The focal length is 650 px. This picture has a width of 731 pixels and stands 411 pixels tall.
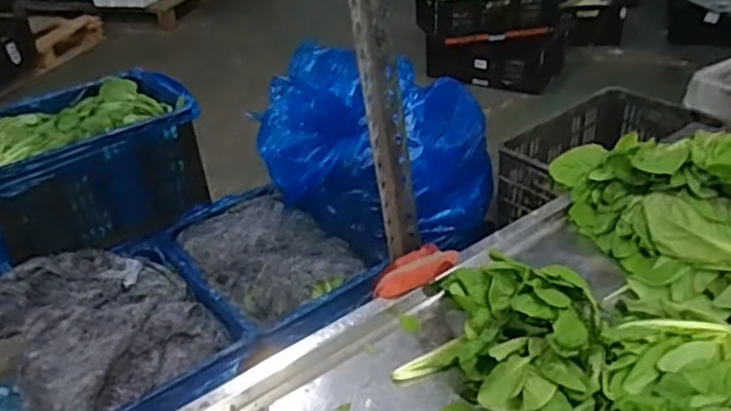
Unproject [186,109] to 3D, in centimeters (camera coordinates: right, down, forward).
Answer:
(-41.9, -22.4, 152.9)

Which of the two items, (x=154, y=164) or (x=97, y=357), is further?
(x=154, y=164)

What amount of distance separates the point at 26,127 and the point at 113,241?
0.324m

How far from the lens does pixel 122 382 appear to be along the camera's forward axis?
3.952 ft

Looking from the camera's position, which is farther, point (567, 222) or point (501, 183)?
point (501, 183)

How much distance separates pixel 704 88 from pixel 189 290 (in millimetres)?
1901

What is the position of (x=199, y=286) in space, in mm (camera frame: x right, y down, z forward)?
(-358, 175, 1414)

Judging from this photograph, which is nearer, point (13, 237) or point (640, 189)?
point (640, 189)

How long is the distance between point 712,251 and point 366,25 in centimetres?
45.6

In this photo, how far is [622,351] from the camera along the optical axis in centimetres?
57.8

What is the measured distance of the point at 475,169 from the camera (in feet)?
4.907

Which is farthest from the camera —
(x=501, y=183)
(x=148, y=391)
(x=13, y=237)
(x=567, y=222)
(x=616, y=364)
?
(x=501, y=183)

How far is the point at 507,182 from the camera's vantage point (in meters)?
1.540

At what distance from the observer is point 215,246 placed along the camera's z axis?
1530 millimetres

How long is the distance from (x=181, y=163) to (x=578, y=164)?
1.016 meters

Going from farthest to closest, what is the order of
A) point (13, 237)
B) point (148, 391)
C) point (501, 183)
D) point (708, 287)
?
point (501, 183), point (13, 237), point (148, 391), point (708, 287)

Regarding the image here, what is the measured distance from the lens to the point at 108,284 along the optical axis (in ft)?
4.671

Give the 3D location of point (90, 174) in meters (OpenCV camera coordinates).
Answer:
(-0.607, -0.068, 1.444)

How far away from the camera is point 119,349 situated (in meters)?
1.233

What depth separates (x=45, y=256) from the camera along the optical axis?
143.8 centimetres

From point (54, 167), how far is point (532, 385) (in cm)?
116.3

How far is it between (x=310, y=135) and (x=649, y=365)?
1.058 m

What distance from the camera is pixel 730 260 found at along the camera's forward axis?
0.697m
